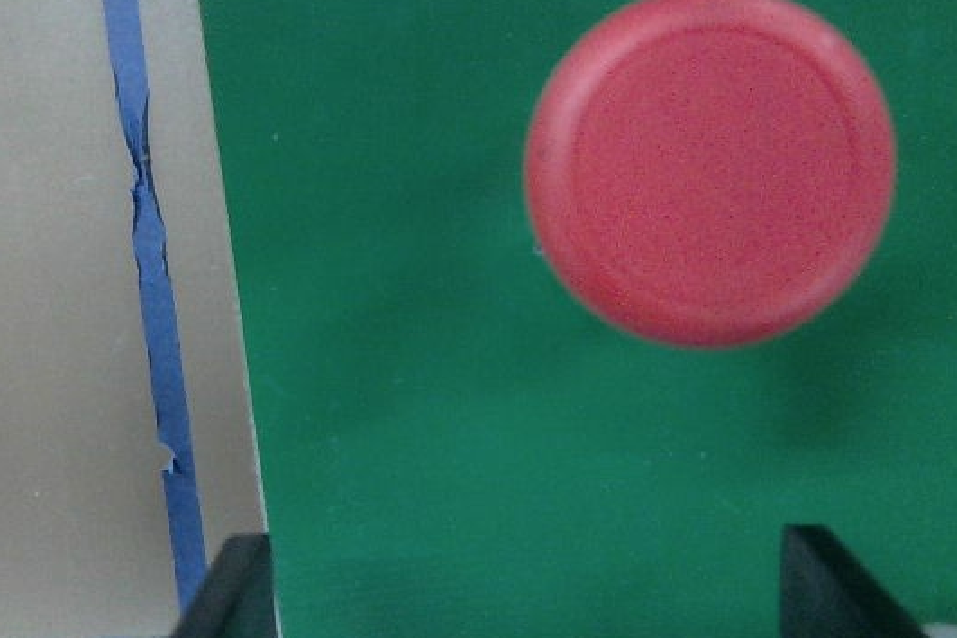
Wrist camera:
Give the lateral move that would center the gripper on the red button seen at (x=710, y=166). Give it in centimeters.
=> 2.8 centimeters right
